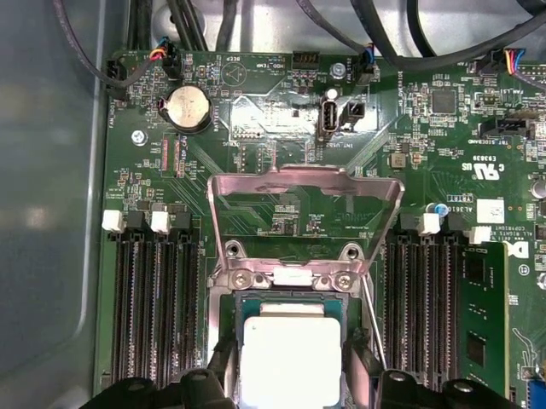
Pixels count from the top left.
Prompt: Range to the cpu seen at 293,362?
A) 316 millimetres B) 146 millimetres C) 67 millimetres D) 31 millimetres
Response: B)

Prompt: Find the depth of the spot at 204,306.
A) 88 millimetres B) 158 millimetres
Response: B)

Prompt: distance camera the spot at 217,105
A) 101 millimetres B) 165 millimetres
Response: B)

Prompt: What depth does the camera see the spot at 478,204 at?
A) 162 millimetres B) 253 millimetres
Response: A)

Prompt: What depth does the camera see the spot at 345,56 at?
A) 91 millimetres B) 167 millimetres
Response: B)

